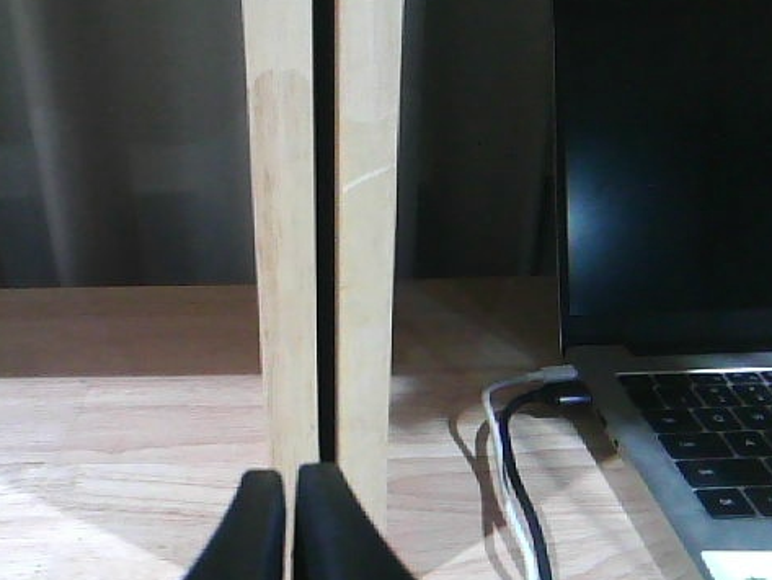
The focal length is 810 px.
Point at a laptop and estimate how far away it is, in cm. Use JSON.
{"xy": [694, 64], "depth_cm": 44.5}
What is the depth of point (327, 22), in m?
0.220
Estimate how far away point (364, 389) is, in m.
0.270
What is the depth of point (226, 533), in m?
0.095
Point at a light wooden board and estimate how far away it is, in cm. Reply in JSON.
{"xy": [368, 7], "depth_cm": 21.2}
